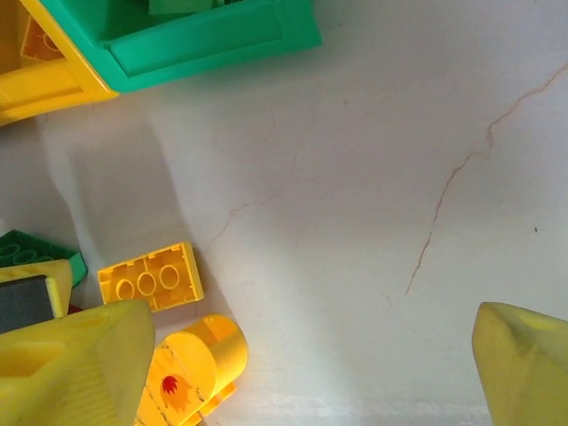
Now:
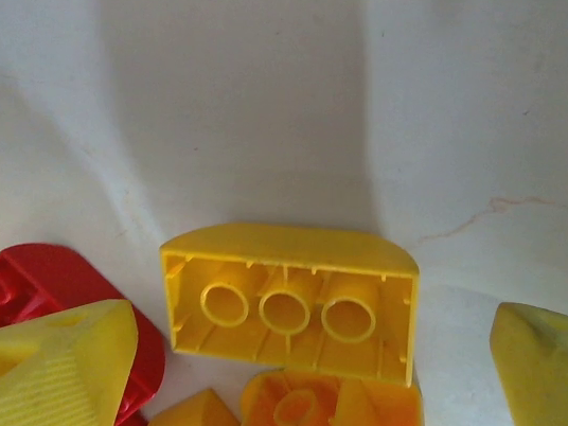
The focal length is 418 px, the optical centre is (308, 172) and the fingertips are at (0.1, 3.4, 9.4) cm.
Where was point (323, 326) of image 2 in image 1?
[160, 283]
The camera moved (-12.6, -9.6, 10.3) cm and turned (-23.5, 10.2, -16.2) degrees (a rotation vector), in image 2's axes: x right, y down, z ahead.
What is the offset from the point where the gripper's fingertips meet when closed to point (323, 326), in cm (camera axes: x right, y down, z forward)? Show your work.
Same point in image 1: (160, 283)
Lens distortion: small
With the camera's turn undone = (160, 283) rotated by (23.5, -10.2, 16.2) degrees = (68, 51)
Parallax in y = 51 - 326 = -275 px
Pixels from centre = 51 - 172 = -121 px
Depth = (focal length * move down - pixels from centre * move ahead) / parallax = (418 * (-9.6) - (-121) * 10.3) / (-275) = (-4012.8 - (-1246.3)) / (-275) = -2766.5 / (-275) = 10.1 cm
Right of the camera = (x - centre x) * depth / focal length = (323 - 308) * 10.1 / 418 = 0.4 cm
Down from the camera = (y - centre y) * depth / focal length = (326 - 172) * 10.1 / 418 = 3.7 cm
From the fingertips = (right, down, depth) - fingertips = (0.4, 3.7, 10.1) - (0.1, 3.4, 9.4) = (0.3, 0.3, 0.7) cm
Between the fingers? yes
